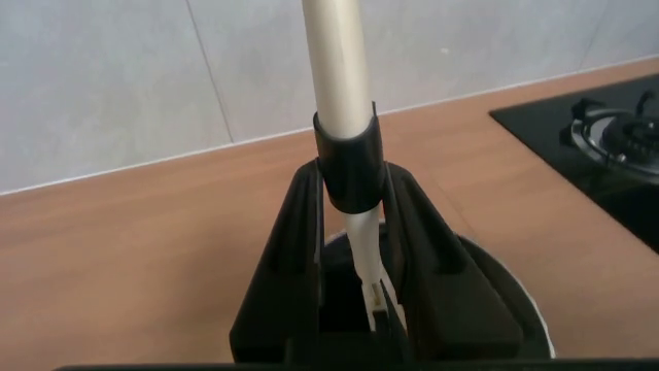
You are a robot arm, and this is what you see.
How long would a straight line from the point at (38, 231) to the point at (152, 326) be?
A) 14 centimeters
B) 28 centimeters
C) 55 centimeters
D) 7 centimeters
B)
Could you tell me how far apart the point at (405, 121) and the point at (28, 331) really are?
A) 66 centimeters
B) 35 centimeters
A)
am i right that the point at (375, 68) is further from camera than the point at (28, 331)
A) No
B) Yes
B)
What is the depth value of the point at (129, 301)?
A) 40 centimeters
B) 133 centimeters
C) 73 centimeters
A)
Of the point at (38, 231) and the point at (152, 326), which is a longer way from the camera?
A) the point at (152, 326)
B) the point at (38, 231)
B)
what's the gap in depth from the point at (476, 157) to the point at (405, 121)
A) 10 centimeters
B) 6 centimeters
A)
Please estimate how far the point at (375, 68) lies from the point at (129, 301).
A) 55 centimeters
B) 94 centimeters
A)
